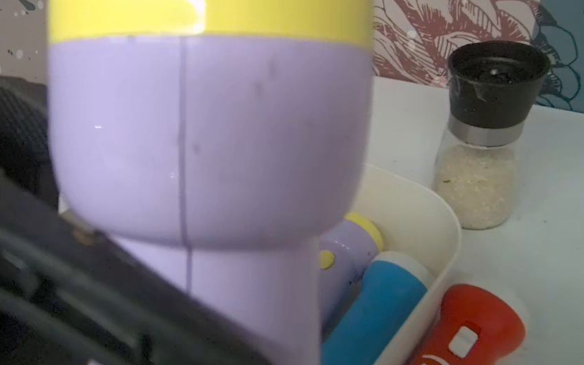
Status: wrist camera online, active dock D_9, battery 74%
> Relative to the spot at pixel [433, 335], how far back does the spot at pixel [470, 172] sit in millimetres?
81 mm
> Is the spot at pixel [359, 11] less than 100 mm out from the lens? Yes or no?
Yes
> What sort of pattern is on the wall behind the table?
It has a leafy or floral line design over dark red and blue-grey areas.
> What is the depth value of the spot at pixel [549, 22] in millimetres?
545 mm
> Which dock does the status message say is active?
D_9
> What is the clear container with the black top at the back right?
A salt or spice grinder
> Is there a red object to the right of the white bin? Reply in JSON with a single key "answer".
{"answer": "yes"}
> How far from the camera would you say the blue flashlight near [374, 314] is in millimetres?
315 mm
